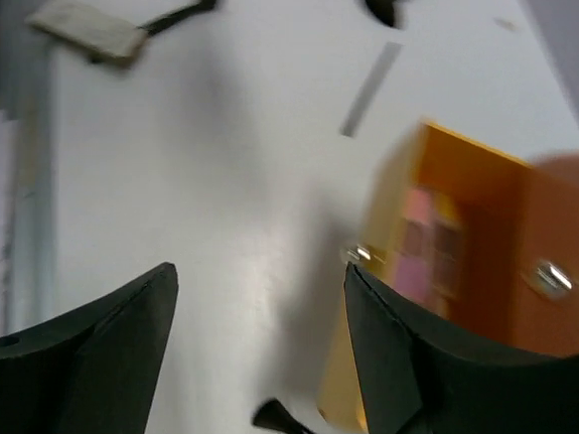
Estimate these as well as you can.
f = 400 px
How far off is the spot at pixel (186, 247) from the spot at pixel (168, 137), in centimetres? They're about 13.1 cm apart.
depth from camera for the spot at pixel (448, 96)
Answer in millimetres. Somewhere near 557 mm.
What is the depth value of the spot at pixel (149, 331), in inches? Close to 4.7 in.
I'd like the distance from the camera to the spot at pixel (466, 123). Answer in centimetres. Around 54.5 cm.
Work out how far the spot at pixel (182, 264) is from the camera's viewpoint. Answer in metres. 0.395 m or so.
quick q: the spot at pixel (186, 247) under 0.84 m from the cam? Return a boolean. True
